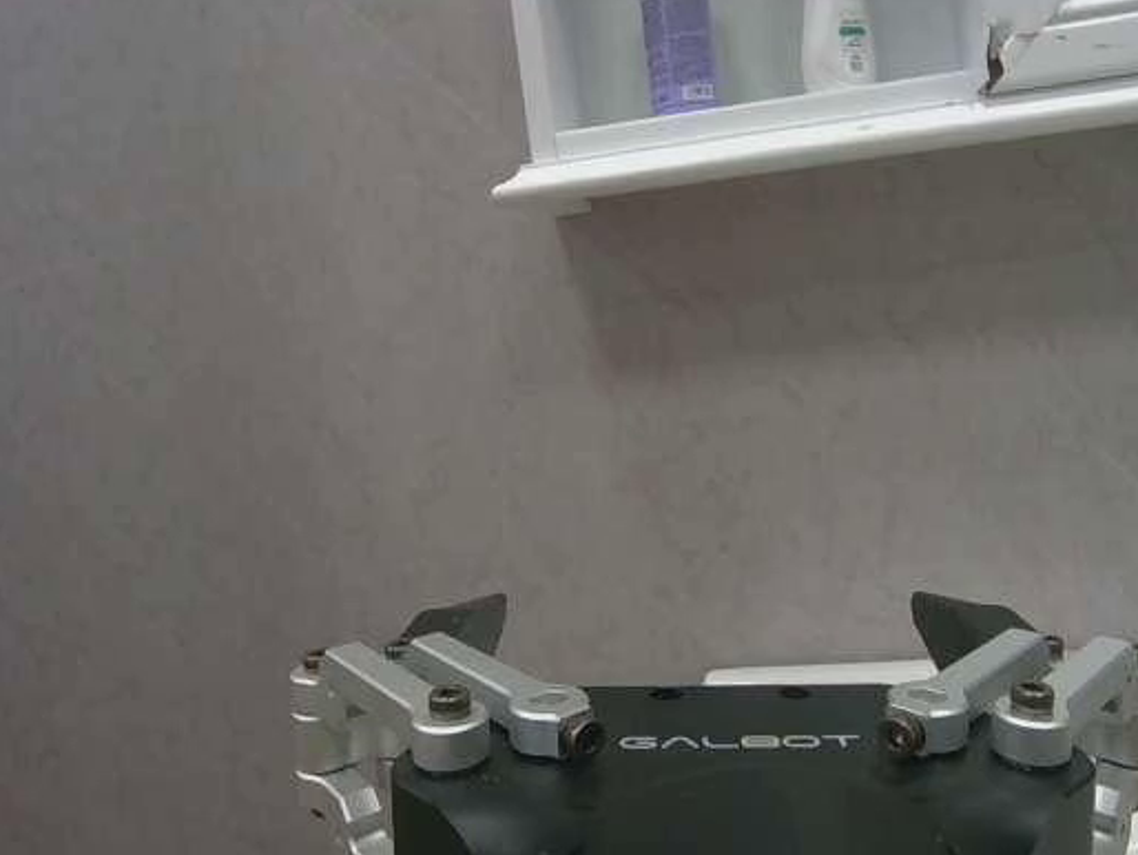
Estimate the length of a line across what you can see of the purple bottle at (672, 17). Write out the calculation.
True size ≈ 4.2 cm
Edge pixels: (645, 21), (709, 14)
Size in the image = √((709 − 645)² + (21 − 14)²) = 64 px
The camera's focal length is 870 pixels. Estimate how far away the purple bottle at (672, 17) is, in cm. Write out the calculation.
Distance = focal length × true size / size in the image = 870 × 4.2 / 64 = 57.1 cm
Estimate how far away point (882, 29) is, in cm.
57.8
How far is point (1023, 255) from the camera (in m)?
0.586
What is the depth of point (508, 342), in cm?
65.4
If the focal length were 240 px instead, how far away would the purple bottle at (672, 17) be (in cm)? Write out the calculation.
Distance = focal length × true size / size in the image = 240 × 4.2 / 64 = 15.8 cm
